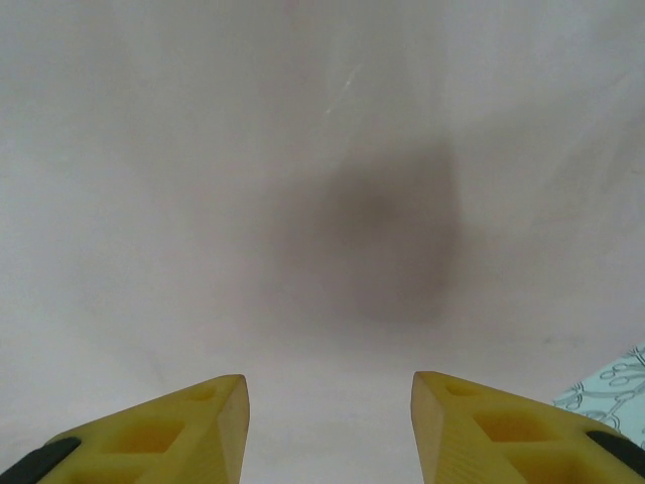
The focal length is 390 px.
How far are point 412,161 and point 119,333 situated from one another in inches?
4.90

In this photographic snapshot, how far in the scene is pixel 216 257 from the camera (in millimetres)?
131

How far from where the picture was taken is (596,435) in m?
0.062

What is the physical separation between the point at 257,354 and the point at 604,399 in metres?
0.123

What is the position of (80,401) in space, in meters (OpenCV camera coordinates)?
(-0.106, 0.069, 0.168)

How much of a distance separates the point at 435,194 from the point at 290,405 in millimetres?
99

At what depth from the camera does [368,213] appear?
11.8cm

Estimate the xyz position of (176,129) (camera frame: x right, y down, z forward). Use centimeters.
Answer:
(-4.4, -3.3, 11.5)

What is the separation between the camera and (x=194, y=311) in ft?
0.463

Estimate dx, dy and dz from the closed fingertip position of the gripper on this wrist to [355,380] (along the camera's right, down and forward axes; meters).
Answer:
(0.010, 0.016, 0.051)

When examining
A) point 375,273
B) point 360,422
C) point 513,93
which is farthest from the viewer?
point 360,422

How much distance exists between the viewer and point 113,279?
139mm

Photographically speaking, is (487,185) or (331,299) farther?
(331,299)

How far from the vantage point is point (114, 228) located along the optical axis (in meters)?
0.131

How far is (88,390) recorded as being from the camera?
0.165 meters

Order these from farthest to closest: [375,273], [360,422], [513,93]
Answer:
1. [360,422]
2. [375,273]
3. [513,93]

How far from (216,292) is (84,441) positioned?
7.5cm

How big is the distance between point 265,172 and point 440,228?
0.179 feet

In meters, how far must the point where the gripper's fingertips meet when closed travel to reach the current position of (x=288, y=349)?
0.052

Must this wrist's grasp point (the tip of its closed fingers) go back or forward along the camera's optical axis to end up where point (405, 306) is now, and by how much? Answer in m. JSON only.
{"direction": "forward", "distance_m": 0.036}

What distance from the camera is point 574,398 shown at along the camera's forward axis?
0.448 ft

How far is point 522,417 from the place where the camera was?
0.230 ft

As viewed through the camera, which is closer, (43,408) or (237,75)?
(237,75)

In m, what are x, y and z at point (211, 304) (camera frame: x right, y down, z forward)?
(-0.040, 0.022, 0.139)

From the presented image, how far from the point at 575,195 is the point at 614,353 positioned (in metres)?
0.058

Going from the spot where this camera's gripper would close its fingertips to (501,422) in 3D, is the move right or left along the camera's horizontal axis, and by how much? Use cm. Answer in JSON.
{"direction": "right", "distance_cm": 3.1}
